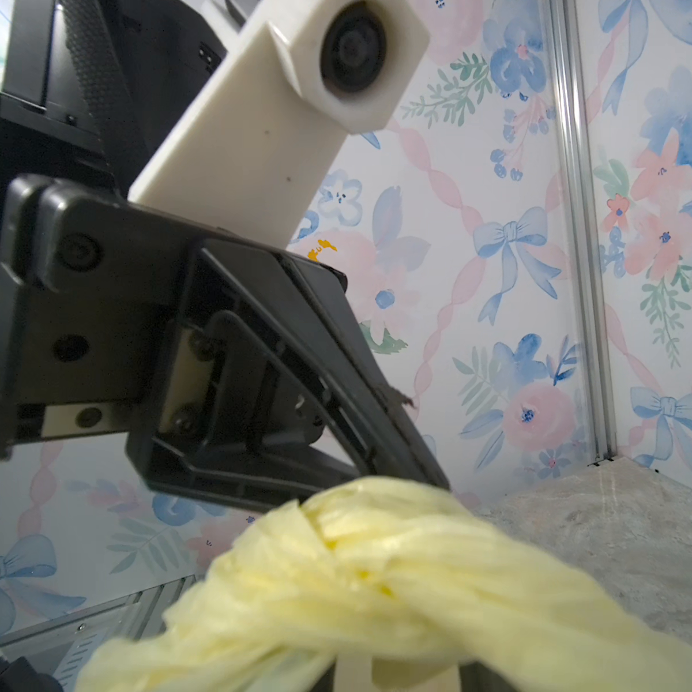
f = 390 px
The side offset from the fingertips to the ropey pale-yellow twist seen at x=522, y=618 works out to 20mm right.
